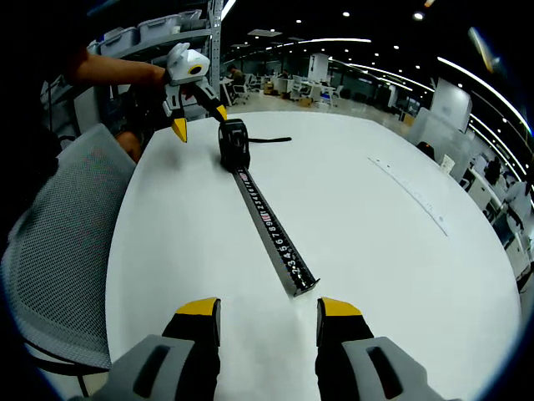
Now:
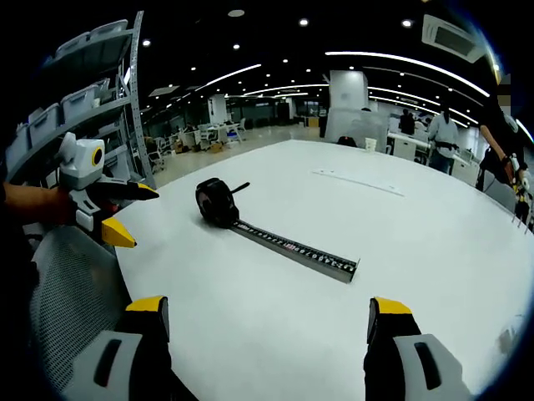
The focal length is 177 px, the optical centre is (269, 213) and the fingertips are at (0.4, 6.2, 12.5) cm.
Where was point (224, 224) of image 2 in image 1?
[228, 166]
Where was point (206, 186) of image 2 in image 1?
[224, 124]
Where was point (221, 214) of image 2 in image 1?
[230, 155]
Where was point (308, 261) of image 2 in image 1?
[270, 243]
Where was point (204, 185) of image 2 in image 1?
[223, 123]
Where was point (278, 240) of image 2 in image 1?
[261, 204]
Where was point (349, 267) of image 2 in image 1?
[304, 279]
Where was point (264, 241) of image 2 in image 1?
[248, 198]
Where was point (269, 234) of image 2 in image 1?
[258, 194]
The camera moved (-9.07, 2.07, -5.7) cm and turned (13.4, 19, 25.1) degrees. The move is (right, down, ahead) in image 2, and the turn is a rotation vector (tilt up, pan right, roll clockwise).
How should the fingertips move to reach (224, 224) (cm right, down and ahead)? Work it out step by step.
Match in image 1: (228, 166)
Lens distortion: small
Without the rotation = (228, 166) rotated by (-13.4, -19, -25.1) degrees = (152, 242)
Disparity in x = 152 - 224 = -72 px
Pixels from centre = 152 - 269 = -117 px
Depth = (focal length * move right - pixels from centre * move ahead) / disparity = (177 * (-9.07) - (-117) * (-5.7)) / (-72) = (-1605.39 - 666.9) / (-72) = -2272.29 / (-72) = 31.6 cm
Right of the camera = (x - centre x) * depth / focal length = (224 - 269) * 31.6 / 177 = -8.0 cm
Down from the camera = (y - centre y) * depth / focal length = (224 - 213) * 31.6 / 177 = 2.0 cm
From the fingertips = (right, down, depth) - fingertips = (-8.0, 2.0, 31.6) - (0.4, 6.2, 12.5) = (-8.4, -4.2, 19.1) cm
Is that point where the fingertips would close? no
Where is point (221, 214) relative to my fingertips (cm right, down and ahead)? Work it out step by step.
Match in image 1: (230, 155)
Lens distortion: small
Without the rotation = (230, 155) rotated by (-13.4, -19, -25.1) degrees = (150, 230)
Disparity in x = 150 - 221 = -71 px
Pixels from centre = 150 - 269 = -119 px
Depth = (focal length * move right - pixels from centre * move ahead) / disparity = (177 * (-9.07) - (-119) * (-5.7)) / (-71) = (-1605.39 - 678.3) / (-71) = -2283.69 / (-71) = 32.2 cm
Right of the camera: about -9.0 cm
Down from the camera: about 0.1 cm
From the fingertips = (right, down, depth) - fingertips = (-9.0, 0.1, 32.2) - (0.4, 6.2, 12.5) = (-9.4, -6.1, 19.7) cm
Is that point where the fingertips would close? no
